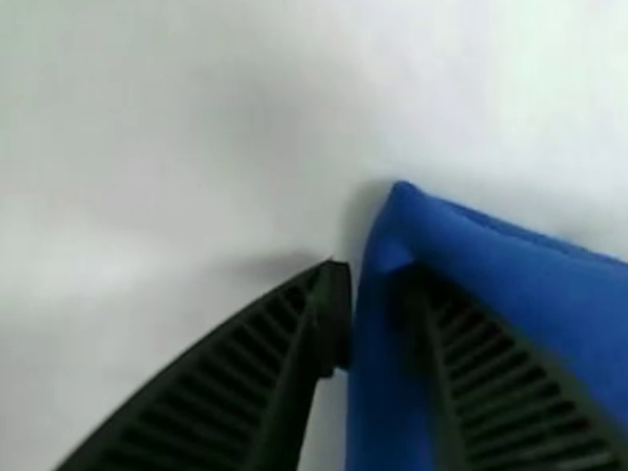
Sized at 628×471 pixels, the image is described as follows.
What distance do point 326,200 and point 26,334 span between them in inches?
2.29

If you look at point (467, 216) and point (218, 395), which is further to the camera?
point (467, 216)

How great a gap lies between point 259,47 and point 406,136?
29 mm

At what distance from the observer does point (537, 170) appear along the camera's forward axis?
0.123m

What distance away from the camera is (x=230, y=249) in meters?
0.129

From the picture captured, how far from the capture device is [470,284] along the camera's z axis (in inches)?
5.04

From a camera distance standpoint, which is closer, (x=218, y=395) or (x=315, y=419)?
(x=218, y=395)

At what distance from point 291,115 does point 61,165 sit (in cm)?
3.9

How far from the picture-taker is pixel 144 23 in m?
0.118

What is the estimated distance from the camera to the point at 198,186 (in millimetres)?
126

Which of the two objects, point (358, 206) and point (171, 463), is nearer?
point (171, 463)

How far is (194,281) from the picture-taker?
0.131 metres

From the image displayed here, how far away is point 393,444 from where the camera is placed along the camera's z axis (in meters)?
0.136

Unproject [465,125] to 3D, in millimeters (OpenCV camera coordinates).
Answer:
(26, -19, 121)

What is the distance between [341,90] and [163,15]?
3.1 centimetres

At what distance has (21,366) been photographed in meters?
0.137

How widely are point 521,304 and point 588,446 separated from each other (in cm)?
4.5

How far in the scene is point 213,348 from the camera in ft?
0.352

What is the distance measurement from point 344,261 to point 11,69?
6.3cm

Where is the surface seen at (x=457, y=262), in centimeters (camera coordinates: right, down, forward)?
(2.5, 0.5, 12.7)

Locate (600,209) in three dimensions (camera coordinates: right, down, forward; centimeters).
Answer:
(5.1, -0.4, 12.5)
